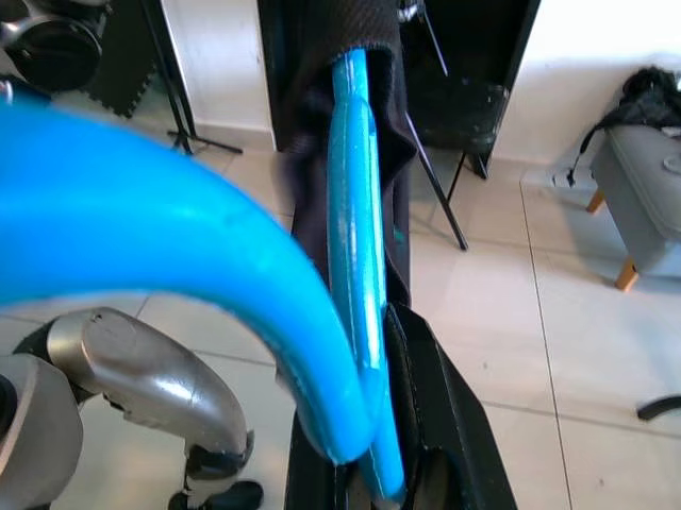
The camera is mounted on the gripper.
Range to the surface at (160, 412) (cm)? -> 49.3 cm.
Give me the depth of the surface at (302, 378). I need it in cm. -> 6.2 cm.
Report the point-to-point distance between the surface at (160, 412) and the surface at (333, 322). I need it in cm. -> 50.6 cm.
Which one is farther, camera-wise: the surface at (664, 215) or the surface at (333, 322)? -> The surface at (664, 215).
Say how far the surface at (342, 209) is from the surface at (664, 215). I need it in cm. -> 116.2 cm.
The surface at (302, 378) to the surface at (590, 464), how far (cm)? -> 111.8 cm.
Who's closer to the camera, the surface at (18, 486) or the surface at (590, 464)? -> The surface at (18, 486).
